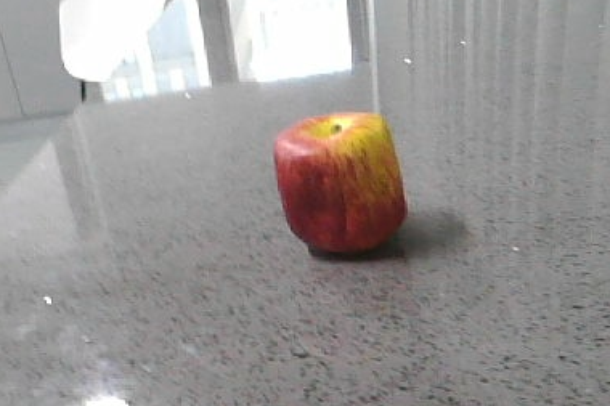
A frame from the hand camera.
**4 centimetres: is the apple located at column 339, row 174 wider than that?**
Yep

**Along the viewing direction, how far away is the apple located at column 339, row 174, in centimeters? Round it. Number only.**
39

